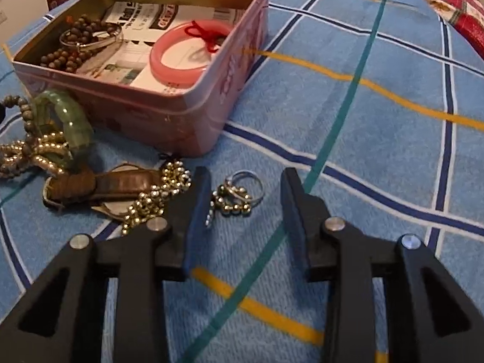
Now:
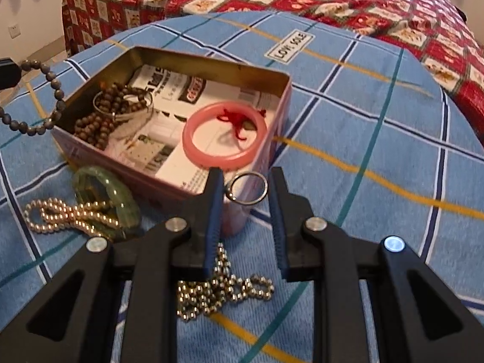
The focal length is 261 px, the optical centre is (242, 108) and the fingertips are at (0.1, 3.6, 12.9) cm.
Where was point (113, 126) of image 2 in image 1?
[80, 60]
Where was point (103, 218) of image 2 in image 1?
[57, 146]
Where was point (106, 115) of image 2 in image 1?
[72, 48]
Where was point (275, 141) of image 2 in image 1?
[253, 53]
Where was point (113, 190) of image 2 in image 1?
[63, 108]
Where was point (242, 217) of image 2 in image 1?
[213, 133]
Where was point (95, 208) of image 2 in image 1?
[51, 139]
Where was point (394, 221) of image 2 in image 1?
[402, 136]
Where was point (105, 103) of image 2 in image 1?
[71, 37]
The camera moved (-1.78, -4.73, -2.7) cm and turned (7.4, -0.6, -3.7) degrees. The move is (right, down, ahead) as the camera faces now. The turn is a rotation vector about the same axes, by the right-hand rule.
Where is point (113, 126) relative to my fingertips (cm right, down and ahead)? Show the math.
In image 1: (80, 60)
Lens distortion: too large to triangulate
Depth by eye ≈ 25.1 cm
Right of the camera ≈ -13.6 cm
Down from the camera ≈ 1.8 cm
Offset = (right, down, depth) − fingertips = (-13.6, 1.8, 25.1) − (0.1, 3.6, 12.9) = (-13.7, -1.8, 12.2) cm
Is that point where the fingertips would close? no
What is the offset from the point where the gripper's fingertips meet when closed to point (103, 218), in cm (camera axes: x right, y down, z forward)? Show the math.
In image 1: (57, 146)
Lens distortion: too large to triangulate
Depth by eye ≈ 16.3 cm
Right of the camera ≈ -10.4 cm
Down from the camera ≈ 8.2 cm
Offset = (right, down, depth) − fingertips = (-10.4, 8.2, 16.3) − (0.1, 3.6, 12.9) = (-10.5, 4.6, 3.4) cm
Is that point where the fingertips would close? no
